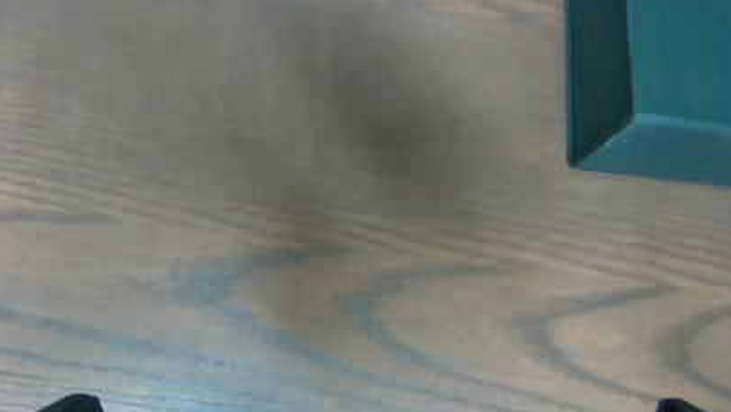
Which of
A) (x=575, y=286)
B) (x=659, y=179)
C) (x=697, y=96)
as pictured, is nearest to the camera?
(x=697, y=96)

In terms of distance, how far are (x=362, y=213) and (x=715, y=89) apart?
21.4 cm

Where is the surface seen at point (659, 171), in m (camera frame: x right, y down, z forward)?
(0.195, -0.023, 0.385)

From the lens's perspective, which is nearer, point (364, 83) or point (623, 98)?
point (623, 98)

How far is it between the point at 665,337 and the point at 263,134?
28.7 centimetres

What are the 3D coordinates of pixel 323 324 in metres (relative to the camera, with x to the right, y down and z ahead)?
(-0.025, 0.071, 0.346)

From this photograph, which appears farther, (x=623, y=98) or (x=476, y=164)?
(x=476, y=164)

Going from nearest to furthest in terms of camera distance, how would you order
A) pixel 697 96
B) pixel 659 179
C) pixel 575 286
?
pixel 697 96, pixel 575 286, pixel 659 179

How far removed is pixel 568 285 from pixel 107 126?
30.6 cm

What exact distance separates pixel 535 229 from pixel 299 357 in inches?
6.68

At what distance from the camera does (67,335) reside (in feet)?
1.075

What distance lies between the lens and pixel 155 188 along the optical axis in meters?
0.357

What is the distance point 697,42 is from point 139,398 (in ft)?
1.226

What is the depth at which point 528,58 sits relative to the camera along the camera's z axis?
412 millimetres

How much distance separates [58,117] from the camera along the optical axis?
0.362m

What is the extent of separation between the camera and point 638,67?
323 millimetres

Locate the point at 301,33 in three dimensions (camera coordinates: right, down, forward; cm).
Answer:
(-4.3, -11.6, 39.7)

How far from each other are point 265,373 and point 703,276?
290 mm

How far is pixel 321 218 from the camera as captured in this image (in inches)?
14.30

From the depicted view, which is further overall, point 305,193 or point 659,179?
point 659,179

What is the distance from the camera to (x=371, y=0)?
1.346ft

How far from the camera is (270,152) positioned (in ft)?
1.218

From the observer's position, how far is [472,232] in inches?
14.65
